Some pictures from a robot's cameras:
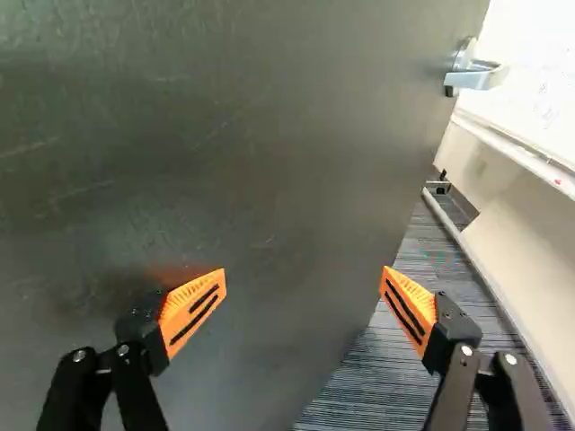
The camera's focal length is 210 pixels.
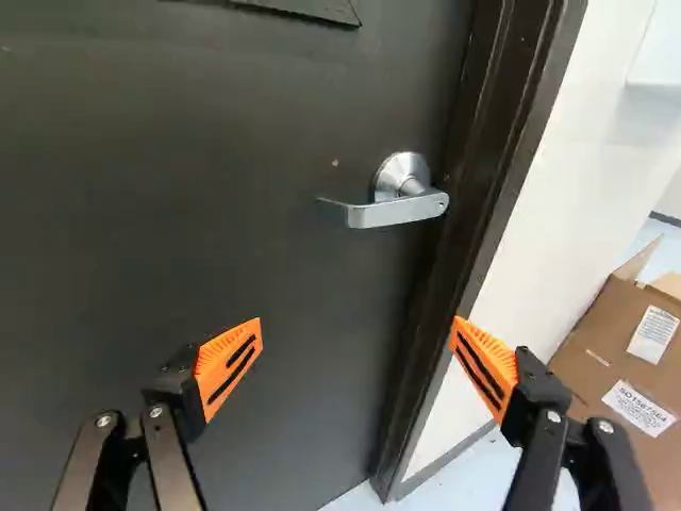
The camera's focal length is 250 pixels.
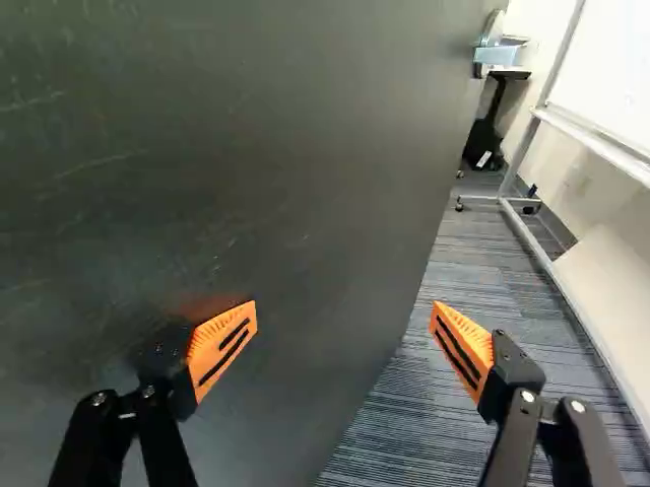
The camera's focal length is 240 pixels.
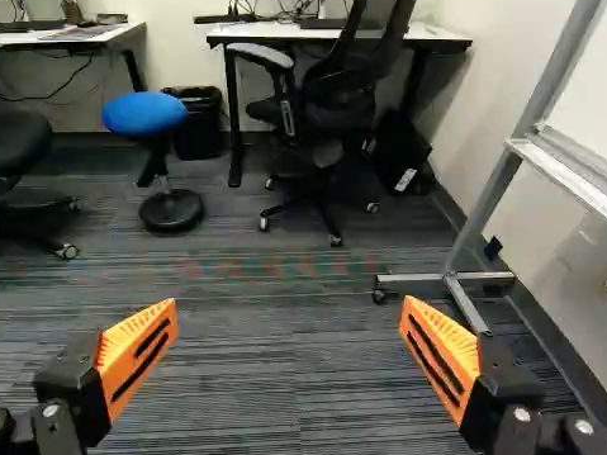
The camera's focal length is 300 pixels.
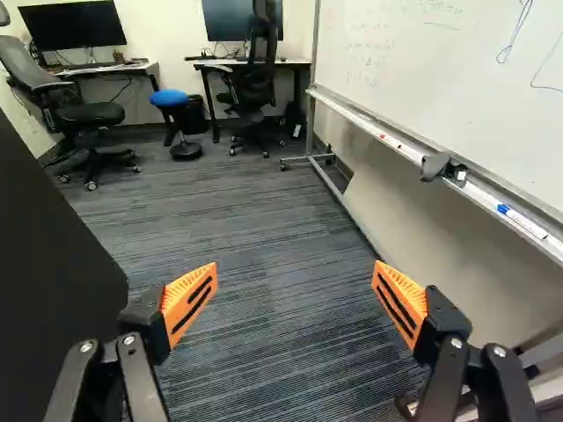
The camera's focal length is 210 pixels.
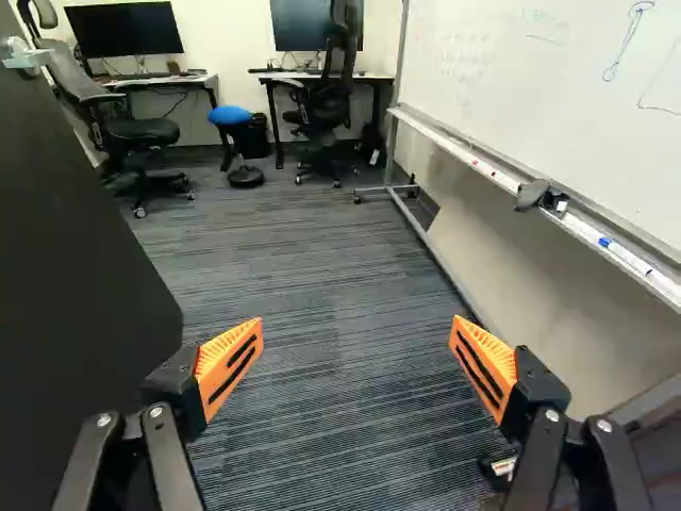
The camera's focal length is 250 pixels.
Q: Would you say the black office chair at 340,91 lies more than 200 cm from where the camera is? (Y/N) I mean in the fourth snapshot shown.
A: N.
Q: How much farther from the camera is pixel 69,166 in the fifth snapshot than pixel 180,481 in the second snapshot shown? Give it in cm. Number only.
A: 193.3
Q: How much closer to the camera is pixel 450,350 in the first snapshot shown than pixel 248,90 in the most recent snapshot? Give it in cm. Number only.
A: 253.3
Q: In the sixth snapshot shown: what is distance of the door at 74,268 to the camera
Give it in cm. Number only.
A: 53.4
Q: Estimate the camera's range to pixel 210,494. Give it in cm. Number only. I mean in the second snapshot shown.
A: 43.1
